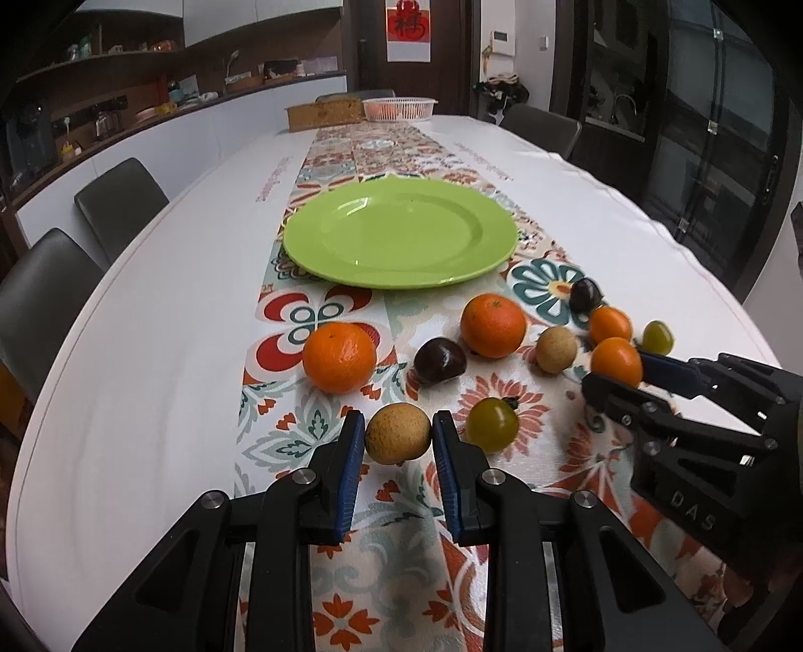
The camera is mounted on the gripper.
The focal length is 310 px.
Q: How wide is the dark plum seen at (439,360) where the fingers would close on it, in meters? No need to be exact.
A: That'd be about 0.03 meters.
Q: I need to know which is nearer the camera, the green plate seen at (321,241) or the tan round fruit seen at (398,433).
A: The tan round fruit, I think.
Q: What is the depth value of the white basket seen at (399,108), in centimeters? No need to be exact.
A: Maybe 82 centimeters.
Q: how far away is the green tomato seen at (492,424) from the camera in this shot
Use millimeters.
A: That's 132 millimeters.
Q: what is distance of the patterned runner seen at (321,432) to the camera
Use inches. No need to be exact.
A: It's about 6 inches away.
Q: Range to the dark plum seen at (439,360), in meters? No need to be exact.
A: Roughly 0.16 meters from the viewpoint.
